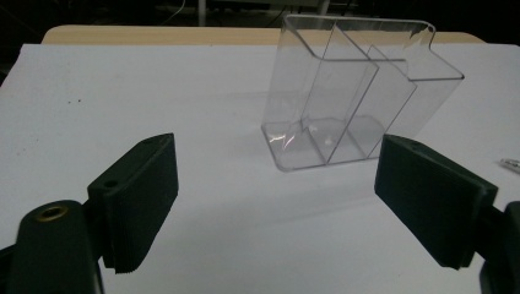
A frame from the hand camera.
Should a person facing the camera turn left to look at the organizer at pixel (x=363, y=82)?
yes
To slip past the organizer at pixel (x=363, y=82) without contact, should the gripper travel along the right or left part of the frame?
left
